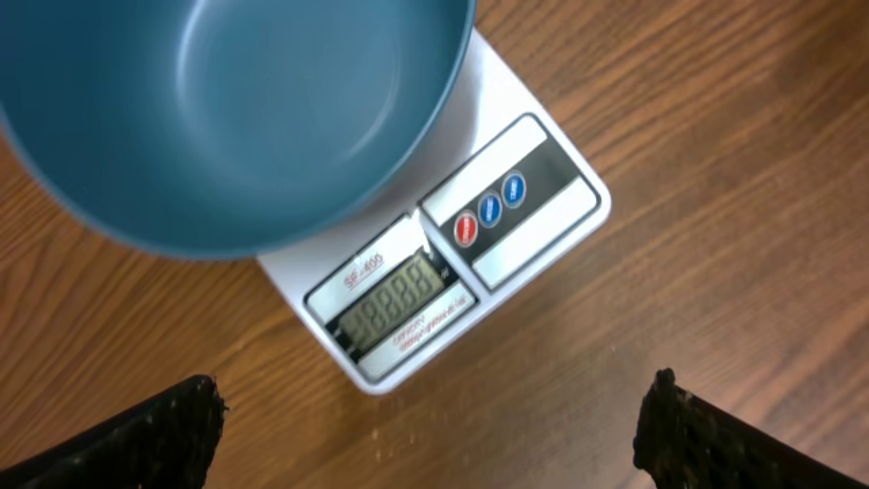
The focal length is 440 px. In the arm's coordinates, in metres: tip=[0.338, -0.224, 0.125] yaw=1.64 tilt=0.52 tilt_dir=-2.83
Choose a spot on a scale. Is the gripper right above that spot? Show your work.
Scale: pixel (509, 204)
Where the gripper would land: (467, 329)
Offset right in the image: about 0.019 m
Offset up in the image: about 0.059 m
Image right, in the arm's axes = (cos(yaw), sin(yaw)) = (cos(1.64), sin(1.64)) = (-0.069, 0.998)
Image up, in the arm's axes = (-sin(yaw), cos(yaw)) = (-0.998, -0.069)
Move = offset right * image right + offset up * image up = 0.019 * (-0.069, 0.998) + 0.059 * (-0.998, -0.069) = (-0.060, 0.015) m
Target = tip + move = (0.338, -0.224) + (-0.060, 0.015) = (0.278, -0.209) m
Distance to move = sqrt((-0.060)^2 + 0.015^2) = 0.062 m
Lined up (within 0.02 m)? 0.062 >= 0.02, so no
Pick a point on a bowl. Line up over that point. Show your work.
Bowl: pixel (232, 110)
Where the gripper would land: (467, 329)
Offset right in the image: about -0.107 m
Offset up in the image: about 0.102 m
Image right, in the arm's axes = (cos(yaw), sin(yaw)) = (cos(1.64), sin(1.64)) = (-0.069, 0.998)
Image up, in the arm's axes = (-sin(yaw), cos(yaw)) = (-0.998, -0.069)
Move = offset right * image right + offset up * image up = -0.107 * (-0.069, 0.998) + 0.102 * (-0.998, -0.069) = (-0.094, -0.114) m
Target = tip + move = (0.338, -0.224) + (-0.094, -0.114) = (0.244, -0.338) m
Distance to move = sqrt((-0.094)^2 + (-0.114)^2) = 0.148 m
Lined up already (within 0.02 m)? 0.148 >= 0.02, so no
